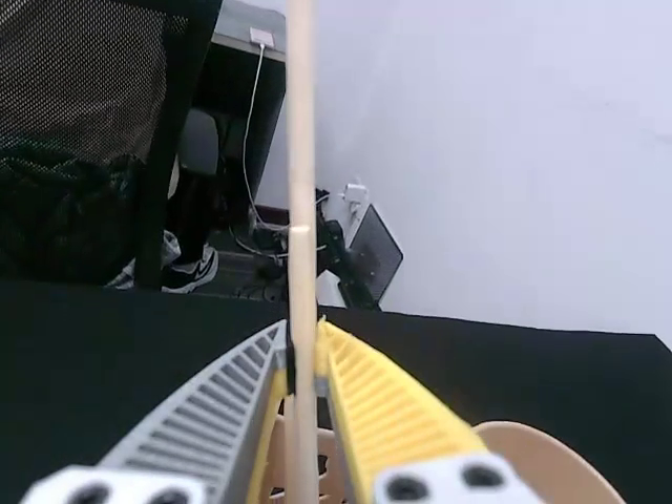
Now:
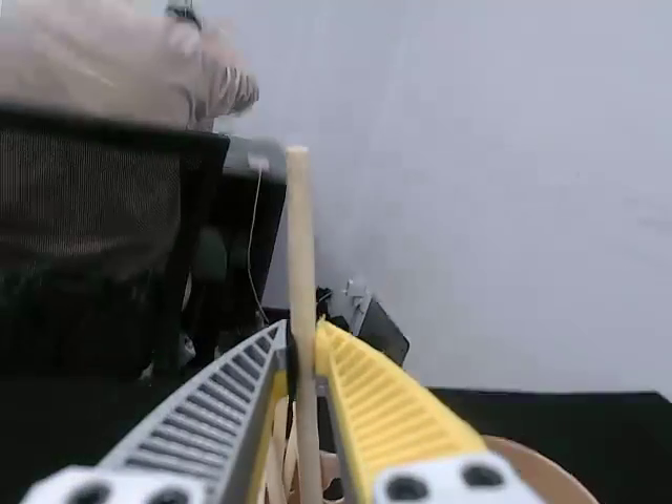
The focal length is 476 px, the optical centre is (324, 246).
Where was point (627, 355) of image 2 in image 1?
[633, 293]
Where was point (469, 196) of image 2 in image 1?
[492, 104]
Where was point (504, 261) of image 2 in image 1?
[518, 180]
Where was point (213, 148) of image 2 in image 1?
[203, 8]
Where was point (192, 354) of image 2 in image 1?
[177, 253]
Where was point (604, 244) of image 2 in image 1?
[633, 172]
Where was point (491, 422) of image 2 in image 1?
[487, 354]
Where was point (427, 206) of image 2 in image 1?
[443, 111]
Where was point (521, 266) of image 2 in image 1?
[536, 187]
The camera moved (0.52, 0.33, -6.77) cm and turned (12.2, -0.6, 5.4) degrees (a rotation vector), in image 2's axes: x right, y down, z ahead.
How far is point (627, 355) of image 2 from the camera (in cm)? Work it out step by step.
Match in image 1: (633, 293)
Lens distortion: small
With the camera's turn undone = (633, 293) rotated by (-12.2, 0.6, -5.4) degrees = (660, 368)
Shift in x = 660 - 627 = 33 px
Pixels from centre = 660 - 324 = 336 px
Depth = (focal length · move right - pixels from centre · move ahead) / shift = (476 · 0.52 - 336 · (-6.77)) / 33 = (247.52 - (-2274.72)) / 33 = 2522.24 / 33 = 76.4 cm
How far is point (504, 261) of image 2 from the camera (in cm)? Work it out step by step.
Match in image 1: (518, 180)
Lens distortion: small
With the camera's turn undone = (518, 180) rotated by (-12.2, 0.6, -5.4) degrees = (519, 264)
Shift in x = 519 - 504 = 15 px
Pixels from centre = 519 - 324 = 195 px
Depth = (focal length · move right - pixels from centre · move ahead) / shift = (476 · 0.52 - 195 · (-6.77)) / 15 = (247.52 - (-1320.15)) / 15 = 1567.67 / 15 = 104.5 cm
